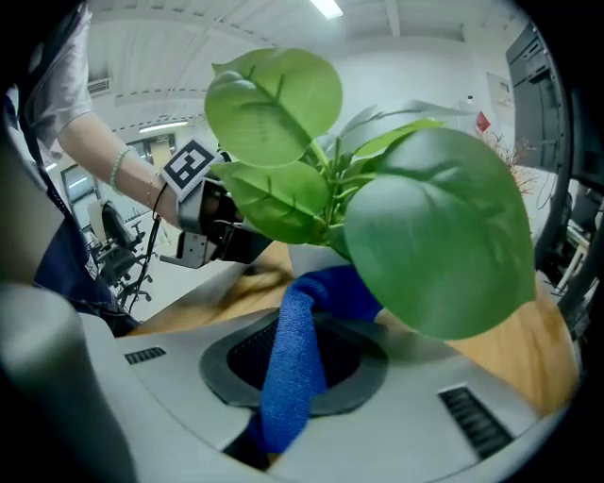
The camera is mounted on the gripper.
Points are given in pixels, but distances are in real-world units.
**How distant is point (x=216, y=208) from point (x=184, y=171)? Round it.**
Estimated: 2 inches.

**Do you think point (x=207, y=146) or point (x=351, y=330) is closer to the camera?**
Point (x=351, y=330) is in front.

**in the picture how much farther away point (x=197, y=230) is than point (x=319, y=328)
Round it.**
2 inches behind.

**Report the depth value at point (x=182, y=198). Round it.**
The camera is 5 inches from point (x=182, y=198).

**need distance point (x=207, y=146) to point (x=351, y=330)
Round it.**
Just about 9 inches.

